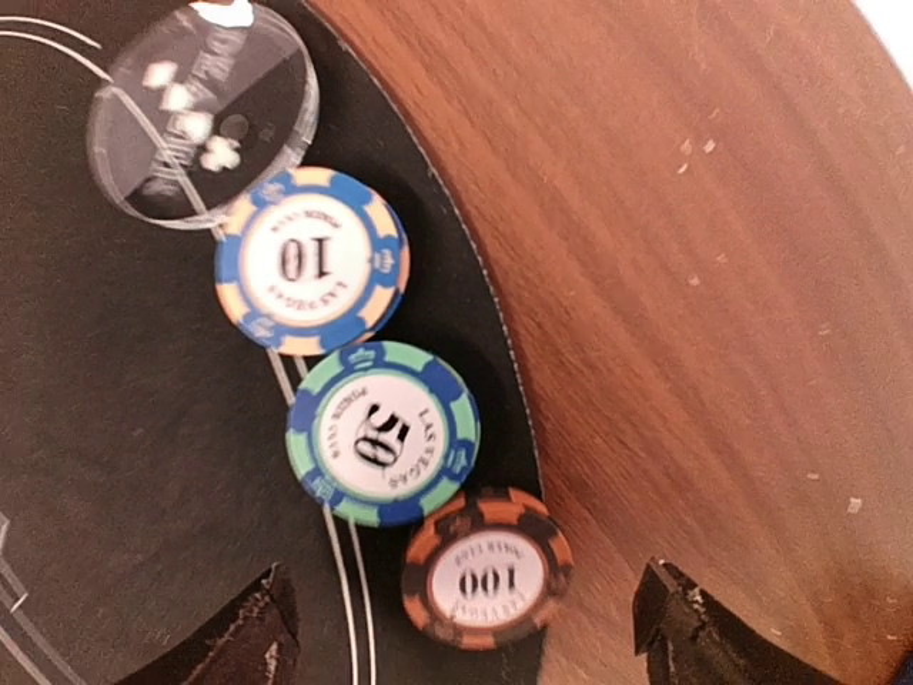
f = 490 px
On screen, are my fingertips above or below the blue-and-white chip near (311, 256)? below
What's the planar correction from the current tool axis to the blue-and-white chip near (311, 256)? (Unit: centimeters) 3.3 centimeters to the left, 6.4 centimeters up
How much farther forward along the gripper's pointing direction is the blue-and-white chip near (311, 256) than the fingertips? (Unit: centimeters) 3.3 centimeters
